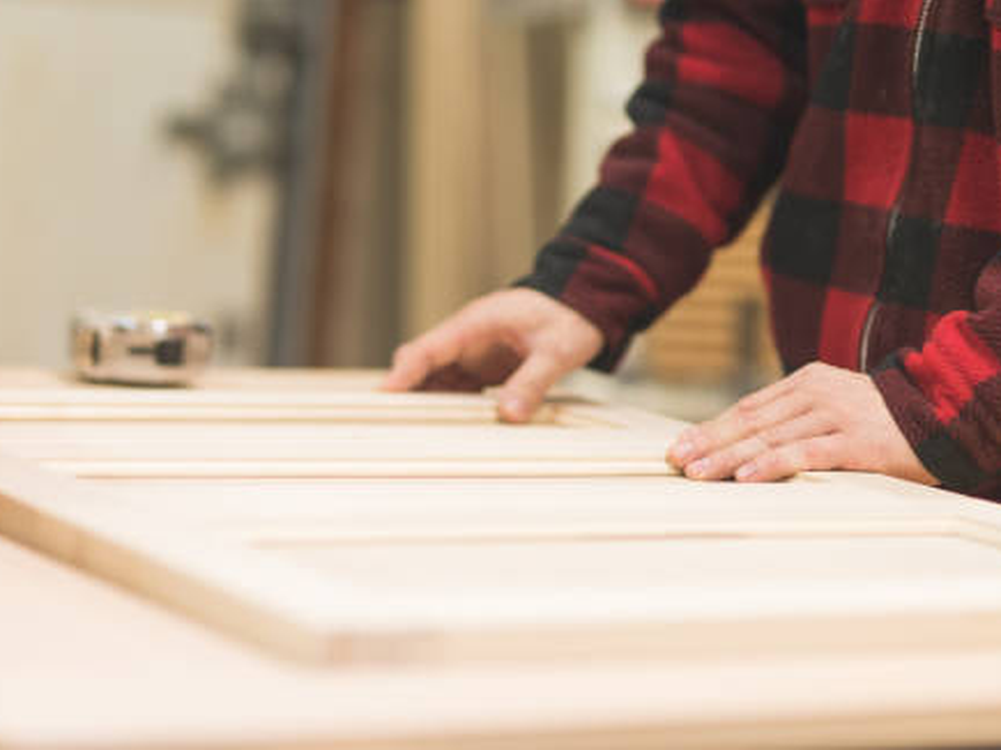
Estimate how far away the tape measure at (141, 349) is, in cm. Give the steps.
Opposite edges: (69, 344), (212, 351)
Real size ≈ 9.5 cm
Apparent size = √((212 - 69)² + (351 - 344)²) = 143 px
Focal length ≈ 3420 px
Depth = focal length · real size / apparent size = 3420 · 9.5 / 143 = 227.2 cm
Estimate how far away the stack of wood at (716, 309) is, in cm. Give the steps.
Opposite edges: (759, 210), (758, 383)
Real size ≈ 18.1 cm
Apparent size = √((759 - 758)² + (383 - 210)²) = 173 px
Depth = focal length · real size / apparent size = 3420 · 18.1 / 173 = 357.8 cm
